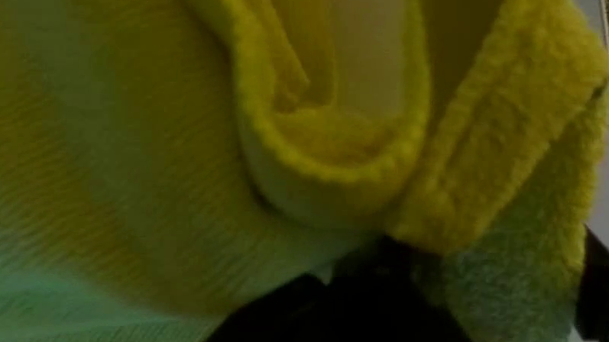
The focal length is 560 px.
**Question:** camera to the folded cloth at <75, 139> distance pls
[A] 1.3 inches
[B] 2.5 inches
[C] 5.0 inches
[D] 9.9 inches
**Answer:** C

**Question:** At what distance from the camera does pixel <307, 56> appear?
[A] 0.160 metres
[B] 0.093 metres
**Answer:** A

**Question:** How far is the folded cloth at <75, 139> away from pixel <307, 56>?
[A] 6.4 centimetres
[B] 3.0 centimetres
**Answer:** A

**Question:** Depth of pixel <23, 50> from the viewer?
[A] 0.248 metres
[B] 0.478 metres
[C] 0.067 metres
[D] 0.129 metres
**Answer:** D

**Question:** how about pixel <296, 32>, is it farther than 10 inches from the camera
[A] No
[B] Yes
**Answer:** A

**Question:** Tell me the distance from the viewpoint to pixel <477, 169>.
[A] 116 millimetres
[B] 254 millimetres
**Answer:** A

